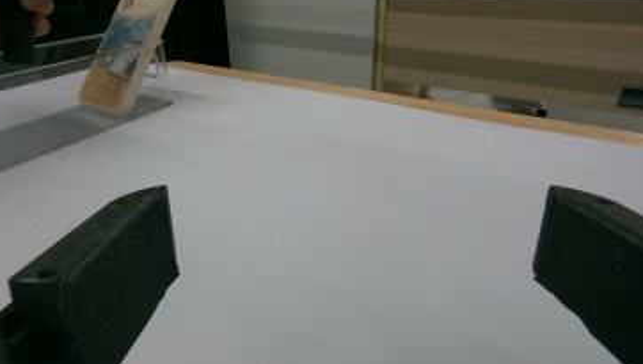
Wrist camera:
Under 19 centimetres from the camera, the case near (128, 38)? no
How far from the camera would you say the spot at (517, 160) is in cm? 32.0 centimetres
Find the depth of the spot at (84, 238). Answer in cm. 6.8 centimetres
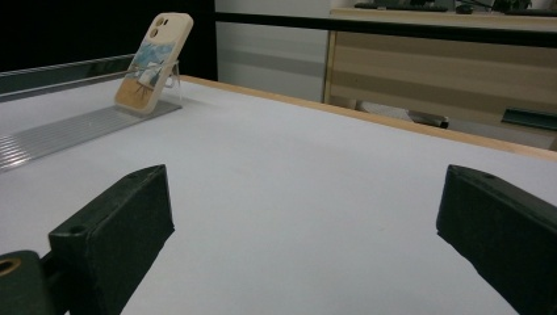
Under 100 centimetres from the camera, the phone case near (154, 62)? yes
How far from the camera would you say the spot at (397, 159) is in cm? 32.6 centimetres
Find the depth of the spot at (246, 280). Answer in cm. 18.3 centimetres
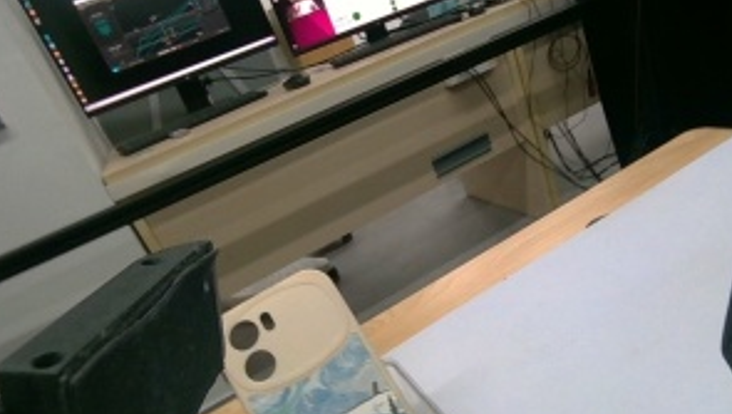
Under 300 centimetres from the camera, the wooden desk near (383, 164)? yes
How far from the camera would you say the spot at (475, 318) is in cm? 45.8 centimetres
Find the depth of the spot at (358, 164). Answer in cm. 155.5 centimetres
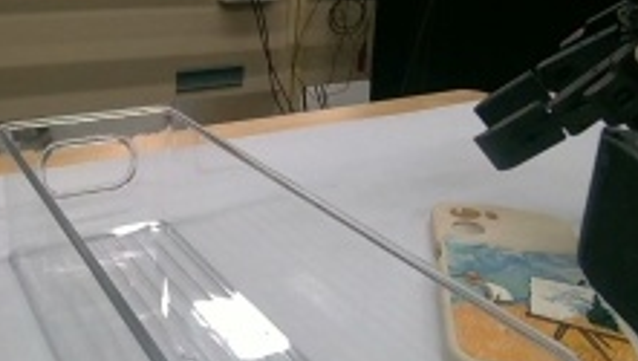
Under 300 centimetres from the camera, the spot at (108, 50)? yes
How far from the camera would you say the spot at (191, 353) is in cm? 26.8 centimetres
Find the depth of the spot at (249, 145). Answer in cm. 52.5 centimetres
